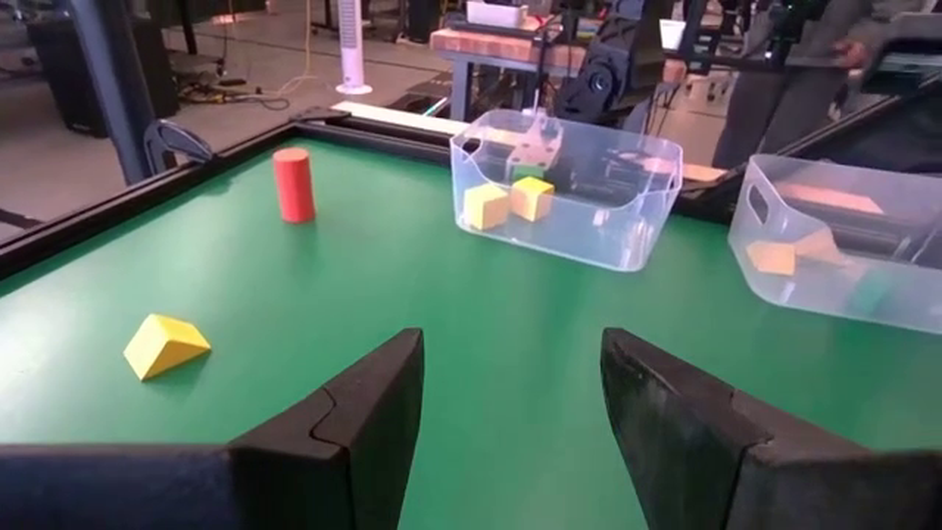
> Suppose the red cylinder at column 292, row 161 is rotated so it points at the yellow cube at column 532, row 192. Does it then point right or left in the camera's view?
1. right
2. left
1.
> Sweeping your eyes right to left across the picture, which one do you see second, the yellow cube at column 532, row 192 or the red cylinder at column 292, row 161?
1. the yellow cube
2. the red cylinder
2.
